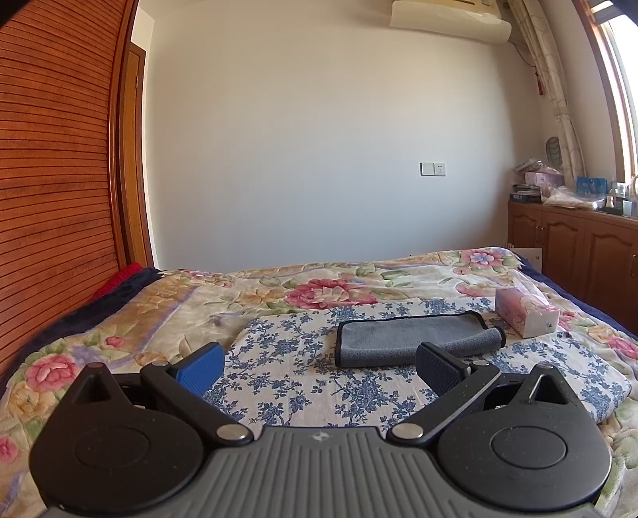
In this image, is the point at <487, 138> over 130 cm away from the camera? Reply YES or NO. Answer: YES
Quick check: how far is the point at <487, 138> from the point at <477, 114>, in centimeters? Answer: 17.4
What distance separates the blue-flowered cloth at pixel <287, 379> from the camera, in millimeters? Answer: 432
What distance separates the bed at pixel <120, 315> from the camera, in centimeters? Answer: 63.2
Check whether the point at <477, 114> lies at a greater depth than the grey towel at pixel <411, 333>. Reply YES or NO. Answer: YES
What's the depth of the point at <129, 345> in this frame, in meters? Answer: 0.539
